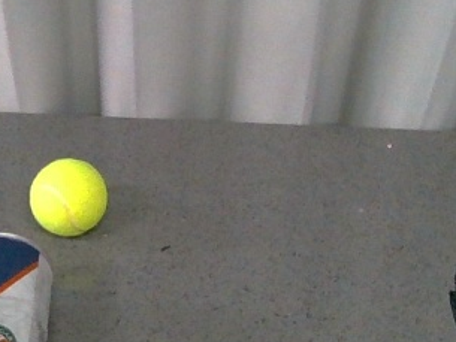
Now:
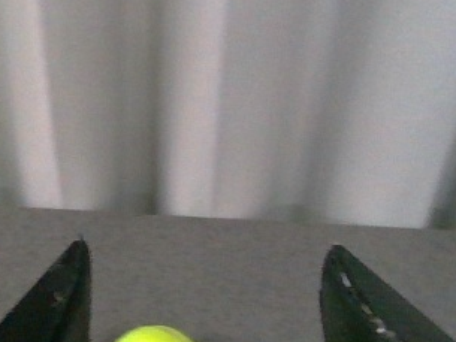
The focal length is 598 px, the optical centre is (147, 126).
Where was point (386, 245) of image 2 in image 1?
[272, 135]
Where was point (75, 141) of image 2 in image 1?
[26, 52]
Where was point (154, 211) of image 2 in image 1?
[94, 115]
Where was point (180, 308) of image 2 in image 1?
[101, 170]
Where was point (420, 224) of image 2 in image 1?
[303, 122]
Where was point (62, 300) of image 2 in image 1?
on the gripper
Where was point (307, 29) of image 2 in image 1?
out of view
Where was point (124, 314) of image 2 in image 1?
hidden
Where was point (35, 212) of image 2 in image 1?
out of view
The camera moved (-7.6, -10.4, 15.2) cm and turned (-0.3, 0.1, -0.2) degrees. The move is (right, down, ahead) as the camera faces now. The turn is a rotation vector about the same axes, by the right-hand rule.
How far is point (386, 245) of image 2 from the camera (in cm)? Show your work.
In image 1: (272, 135)
Lens distortion: small
With the camera's turn undone = (272, 135) rotated by (0.3, -0.1, 0.2) degrees = (271, 132)
Disparity in x = 271 - 386 = -115 px
Pixels from centre = 271 - 147 = 124 px
Depth = (focal length * move right - pixels from centre * move ahead) / disparity = (598 * (-7.6) - 124 * 15.2) / (-115) = (-4544.8 - 1884.8) / (-115) = -6429.6 / (-115) = 55.9 cm
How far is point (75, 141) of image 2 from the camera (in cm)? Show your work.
In image 1: (26, 52)
Lens distortion: small
With the camera's turn undone = (26, 52) rotated by (0.3, -0.1, 0.2) degrees = (25, 48)
Disparity in y = 48 - 141 = -93 px
Pixels from centre = 48 - 126 = -78 px
Depth = (focal length * move down - pixels from centre * move ahead) / disparity = (598 * (-10.4) - (-78) * 15.2) / (-93) = (-6219.2 - (-1185.6)) / (-93) = -5033.6 / (-93) = 54.1 cm
